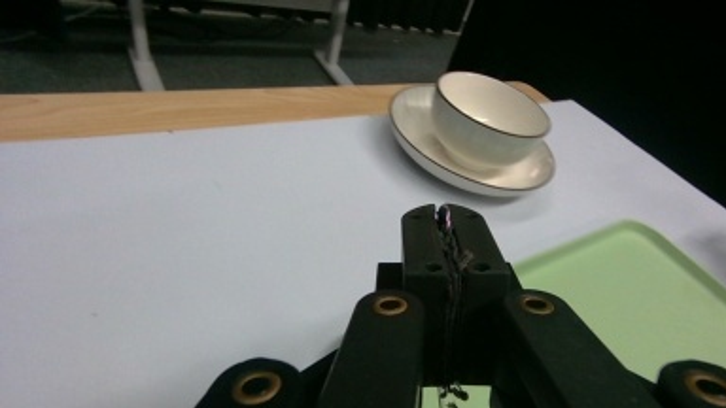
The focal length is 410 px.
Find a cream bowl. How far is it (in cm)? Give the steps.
Location: (484, 146)
Edges: (433, 104), (535, 145)
Size in pixels = √((535 - 433)² + (145 - 104)²) = 110 px
Physical size ≈ 9.8 cm
Depth = focal length · physical size / size in pixels = 410 · 9.8 / 110 = 36.5 cm
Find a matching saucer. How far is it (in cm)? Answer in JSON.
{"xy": [483, 184], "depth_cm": 35.9}
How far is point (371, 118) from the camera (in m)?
0.447
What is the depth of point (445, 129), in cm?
37.9
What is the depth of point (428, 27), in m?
2.646
